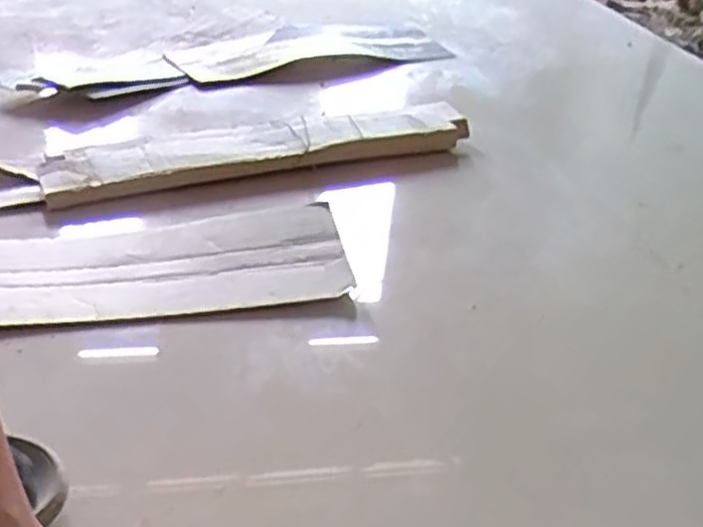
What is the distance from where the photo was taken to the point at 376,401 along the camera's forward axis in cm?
68.1

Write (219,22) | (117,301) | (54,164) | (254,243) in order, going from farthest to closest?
(219,22) → (54,164) → (254,243) → (117,301)

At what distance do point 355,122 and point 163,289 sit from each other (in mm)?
475

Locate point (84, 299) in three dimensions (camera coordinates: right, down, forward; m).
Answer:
(-0.272, 0.037, 0.763)

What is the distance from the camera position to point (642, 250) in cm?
90.3

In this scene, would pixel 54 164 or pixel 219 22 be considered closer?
pixel 54 164

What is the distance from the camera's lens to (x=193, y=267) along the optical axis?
0.819m

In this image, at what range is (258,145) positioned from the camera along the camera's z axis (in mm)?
1057

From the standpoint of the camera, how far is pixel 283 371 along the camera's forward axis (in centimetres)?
70.3

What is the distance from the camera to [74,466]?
0.553 meters

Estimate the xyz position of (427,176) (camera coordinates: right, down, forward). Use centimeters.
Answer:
(11.3, -13.1, 112.3)

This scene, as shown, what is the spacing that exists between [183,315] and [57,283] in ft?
0.462

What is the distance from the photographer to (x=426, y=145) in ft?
3.796

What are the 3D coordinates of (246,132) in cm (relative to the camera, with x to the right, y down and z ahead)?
(-15.2, -18.9, 108.1)

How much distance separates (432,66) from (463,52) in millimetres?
273

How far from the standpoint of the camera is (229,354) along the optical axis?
0.710 m

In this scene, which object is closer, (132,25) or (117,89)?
(117,89)

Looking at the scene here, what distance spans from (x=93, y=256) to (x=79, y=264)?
0.082 feet

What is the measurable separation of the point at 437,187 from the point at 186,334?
19.93 inches

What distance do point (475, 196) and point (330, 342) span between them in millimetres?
490

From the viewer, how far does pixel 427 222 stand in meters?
0.997

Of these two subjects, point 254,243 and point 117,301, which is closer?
point 117,301

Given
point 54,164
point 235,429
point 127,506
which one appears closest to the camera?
point 127,506
